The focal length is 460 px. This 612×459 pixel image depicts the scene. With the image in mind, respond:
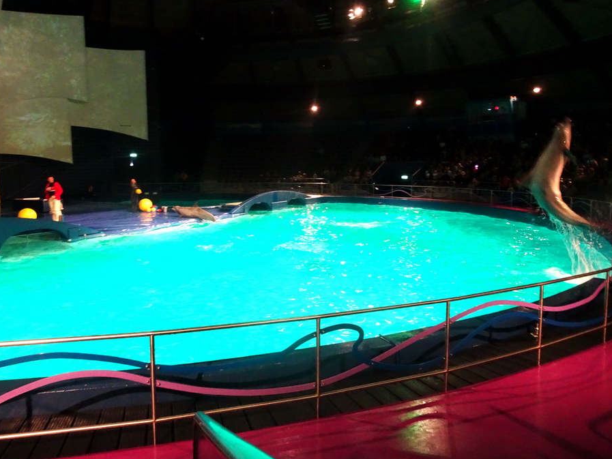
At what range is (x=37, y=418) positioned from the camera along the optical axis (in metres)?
3.56

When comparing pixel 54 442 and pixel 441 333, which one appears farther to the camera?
pixel 441 333

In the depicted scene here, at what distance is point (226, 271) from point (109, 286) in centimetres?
235

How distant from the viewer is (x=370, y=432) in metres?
3.26

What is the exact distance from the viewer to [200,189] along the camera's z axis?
77.6ft

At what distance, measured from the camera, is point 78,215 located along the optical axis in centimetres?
1582

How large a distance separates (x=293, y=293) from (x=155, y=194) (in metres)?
14.6

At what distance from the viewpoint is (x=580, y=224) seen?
7977mm

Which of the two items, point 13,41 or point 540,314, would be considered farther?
point 13,41

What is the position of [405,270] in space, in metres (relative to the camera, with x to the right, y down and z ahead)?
(2.13, 0.87, 9.91)

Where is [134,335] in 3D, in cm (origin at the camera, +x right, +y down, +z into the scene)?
(-106, 66, 283)

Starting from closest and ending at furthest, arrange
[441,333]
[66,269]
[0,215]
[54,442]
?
[54,442] → [441,333] → [66,269] → [0,215]

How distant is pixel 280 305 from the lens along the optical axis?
305 inches

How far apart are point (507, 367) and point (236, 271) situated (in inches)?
249

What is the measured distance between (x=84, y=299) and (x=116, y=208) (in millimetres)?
10977

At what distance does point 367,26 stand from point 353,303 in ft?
55.1

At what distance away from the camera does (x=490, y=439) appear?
3.16 meters

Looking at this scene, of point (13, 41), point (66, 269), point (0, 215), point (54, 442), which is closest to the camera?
point (54, 442)

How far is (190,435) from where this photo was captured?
3265 mm

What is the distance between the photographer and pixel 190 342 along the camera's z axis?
21.0 ft

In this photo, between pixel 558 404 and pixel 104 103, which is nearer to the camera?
pixel 558 404

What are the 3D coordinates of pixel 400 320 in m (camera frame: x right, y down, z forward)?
(1.47, 1.42, 7.28)

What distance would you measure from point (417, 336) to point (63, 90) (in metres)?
20.7
